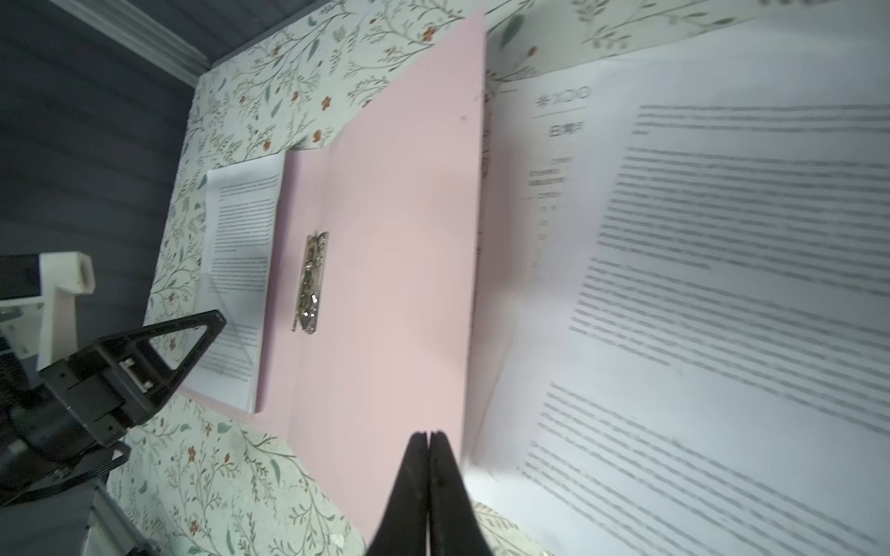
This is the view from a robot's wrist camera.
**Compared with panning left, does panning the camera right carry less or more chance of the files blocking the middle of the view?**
less

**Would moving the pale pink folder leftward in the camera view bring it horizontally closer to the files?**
yes

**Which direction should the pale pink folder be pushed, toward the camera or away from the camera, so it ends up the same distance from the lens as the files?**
away from the camera

